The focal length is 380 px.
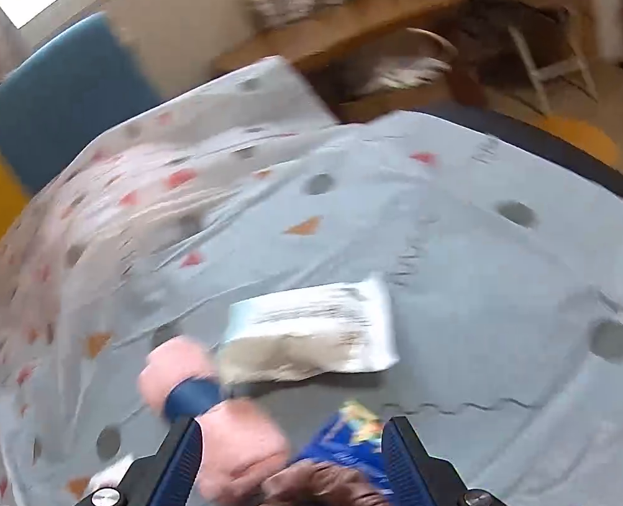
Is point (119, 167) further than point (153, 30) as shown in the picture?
No

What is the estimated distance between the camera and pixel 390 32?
0.685 meters

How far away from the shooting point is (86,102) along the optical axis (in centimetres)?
70.9

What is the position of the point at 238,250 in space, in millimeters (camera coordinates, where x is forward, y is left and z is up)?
(348, 67, 3)

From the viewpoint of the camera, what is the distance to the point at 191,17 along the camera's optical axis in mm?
971

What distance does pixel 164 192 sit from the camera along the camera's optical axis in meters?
0.428

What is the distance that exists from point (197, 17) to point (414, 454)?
124.8 cm

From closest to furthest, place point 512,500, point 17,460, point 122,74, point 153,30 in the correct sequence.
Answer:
point 512,500, point 17,460, point 122,74, point 153,30

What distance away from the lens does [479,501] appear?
0.212 ft

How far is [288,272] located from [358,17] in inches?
30.38

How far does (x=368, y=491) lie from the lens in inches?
5.28

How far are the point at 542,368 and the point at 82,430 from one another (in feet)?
1.179

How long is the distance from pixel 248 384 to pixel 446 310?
140 millimetres

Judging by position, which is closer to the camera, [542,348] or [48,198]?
[542,348]

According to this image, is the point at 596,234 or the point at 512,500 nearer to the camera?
the point at 512,500

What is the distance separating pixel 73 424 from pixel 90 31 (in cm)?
84.4

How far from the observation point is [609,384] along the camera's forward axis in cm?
15.4

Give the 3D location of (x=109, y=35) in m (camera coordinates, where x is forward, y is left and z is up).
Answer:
(0.690, 0.446, 0.531)

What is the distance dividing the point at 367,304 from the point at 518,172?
0.188 metres

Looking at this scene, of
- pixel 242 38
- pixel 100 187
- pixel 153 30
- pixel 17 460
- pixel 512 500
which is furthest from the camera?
pixel 242 38

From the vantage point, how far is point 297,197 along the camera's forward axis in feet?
1.215

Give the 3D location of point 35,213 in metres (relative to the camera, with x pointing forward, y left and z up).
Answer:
(0.609, 0.536, 0.102)

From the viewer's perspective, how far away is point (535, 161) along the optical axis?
29.3 centimetres
